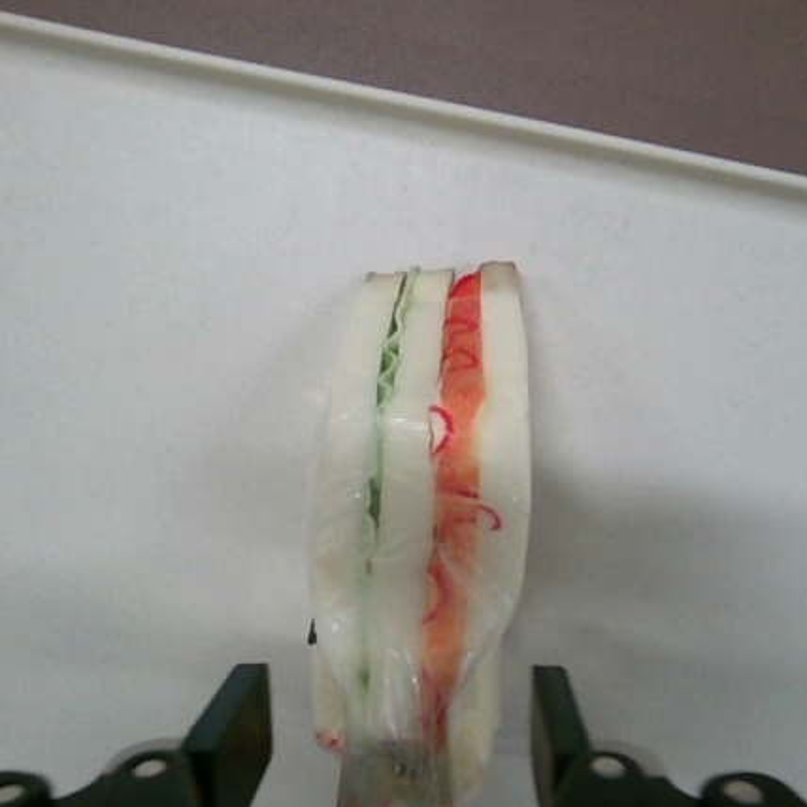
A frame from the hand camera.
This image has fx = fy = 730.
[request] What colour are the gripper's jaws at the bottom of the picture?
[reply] Black
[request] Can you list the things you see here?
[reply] A wrapped sandwich, a pale tray, a brown surface, gripper jaws
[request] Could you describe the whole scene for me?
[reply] A sandwich in clear plastic wrap sits on a pale, off-white tray, with its layers of white bread and green and orange-red filling showing. Two dark gripper jaws are open near the bottom of the view. A brownish surface is visible past the tray's edge at the top.
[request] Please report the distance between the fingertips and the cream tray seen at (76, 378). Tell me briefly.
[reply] The gap is 15.0cm.
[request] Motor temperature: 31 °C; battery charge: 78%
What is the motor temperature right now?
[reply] 31 °C
